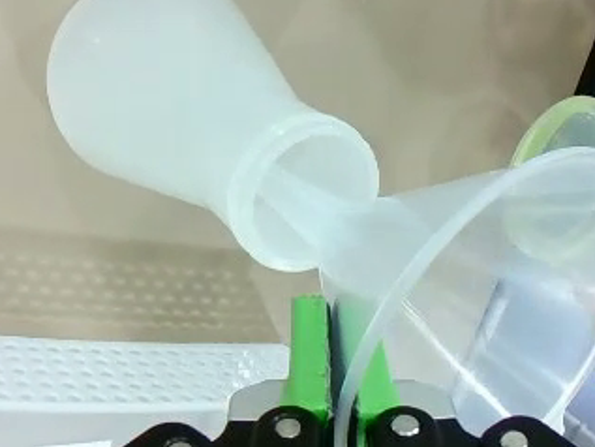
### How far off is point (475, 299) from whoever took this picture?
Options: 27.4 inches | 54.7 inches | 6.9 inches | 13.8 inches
6.9 inches

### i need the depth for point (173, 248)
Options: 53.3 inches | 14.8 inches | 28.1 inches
14.8 inches

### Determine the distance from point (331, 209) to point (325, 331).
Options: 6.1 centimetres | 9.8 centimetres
6.1 centimetres

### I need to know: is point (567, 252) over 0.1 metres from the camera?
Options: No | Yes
Yes

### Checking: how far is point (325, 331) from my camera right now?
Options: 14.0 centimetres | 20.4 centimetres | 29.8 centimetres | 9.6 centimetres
14.0 centimetres

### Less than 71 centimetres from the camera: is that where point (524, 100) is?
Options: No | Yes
Yes

